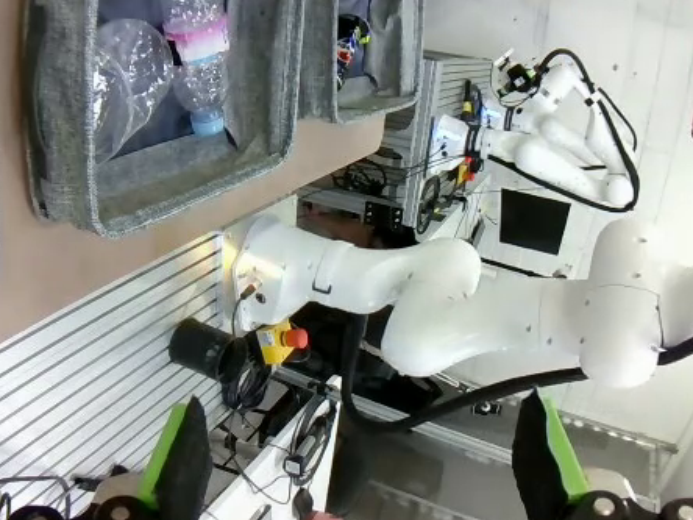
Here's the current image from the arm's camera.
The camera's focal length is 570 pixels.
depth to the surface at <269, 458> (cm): 109.9
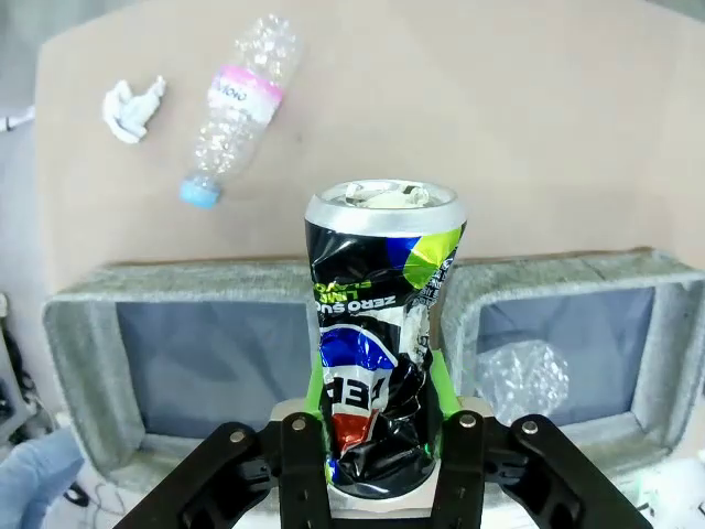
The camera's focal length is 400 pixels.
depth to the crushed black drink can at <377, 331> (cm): 11.0
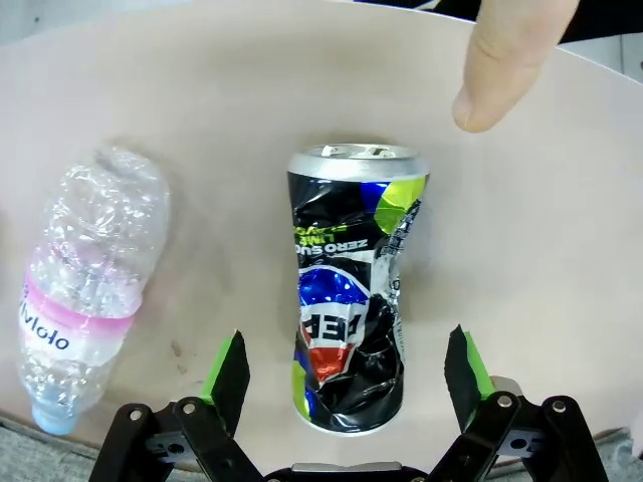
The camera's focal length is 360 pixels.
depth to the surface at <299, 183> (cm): 11.2
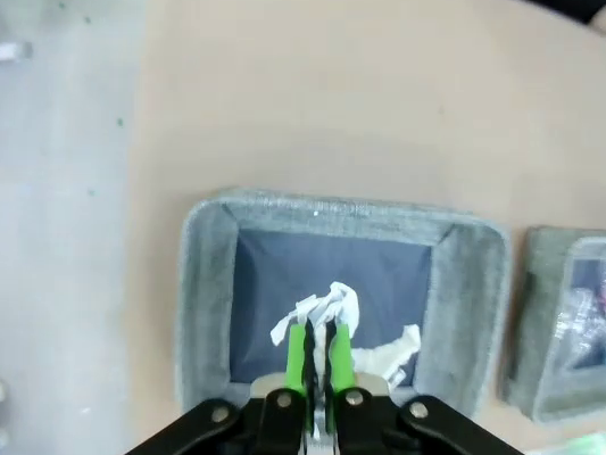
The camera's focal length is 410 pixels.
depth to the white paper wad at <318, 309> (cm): 15.4
